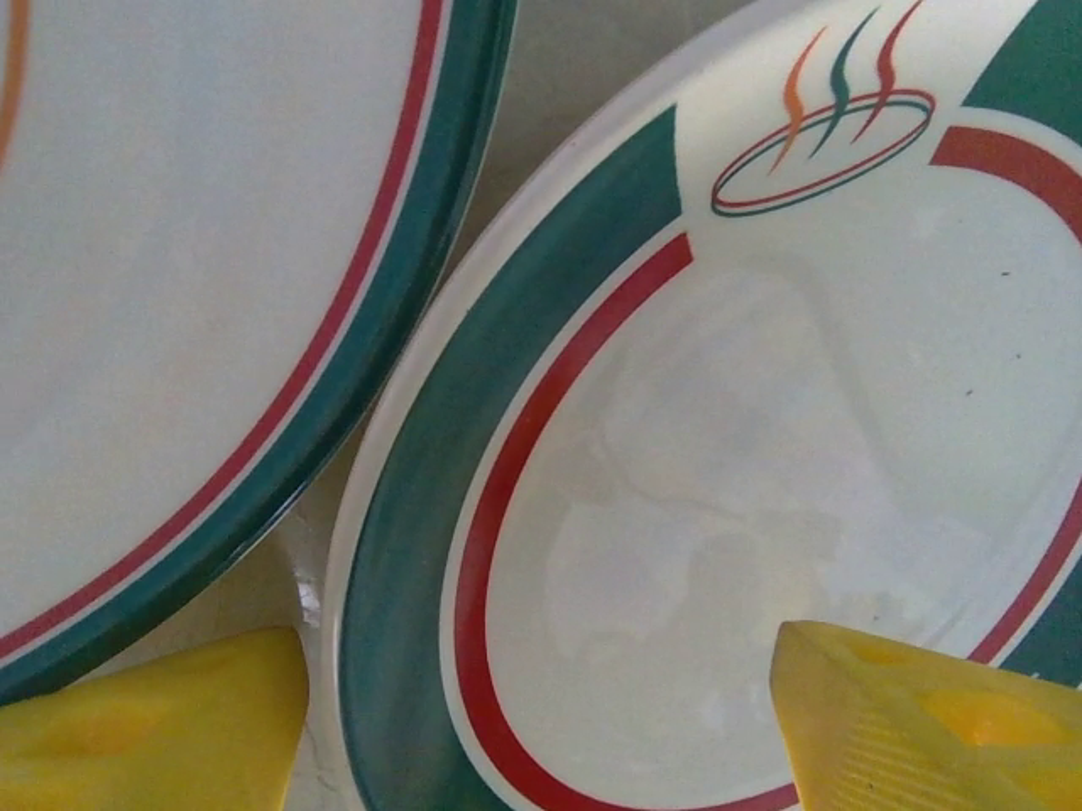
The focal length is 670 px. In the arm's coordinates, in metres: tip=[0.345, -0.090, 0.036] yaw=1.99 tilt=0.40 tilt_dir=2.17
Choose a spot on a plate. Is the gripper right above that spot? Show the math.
Plate: pixel (746, 379)
Where the gripper would land: (504, 602)
Gap right in the image ≈ 0.042 m
Gap up in the image ≈ 0.031 m
Image right, in the arm's axes = (cos(yaw), sin(yaw)) = (cos(1.99), sin(1.99)) = (-0.407, 0.913)
Image up, in the arm's axes = (-sin(yaw), cos(yaw)) = (-0.913, -0.407)
Move = gap right × image right + gap up × image up = 0.042 × (-0.407, 0.913) + 0.031 × (-0.913, -0.407) = (-0.045, 0.026) m
Target = tip + move = (0.345, -0.090) + (-0.045, 0.026) = (0.300, -0.064) m
Distance to move = √((-0.045)² + 0.026²) = 0.052 m
Lined up (within 0.02 m)? 0.052 ≥ 0.02, so no
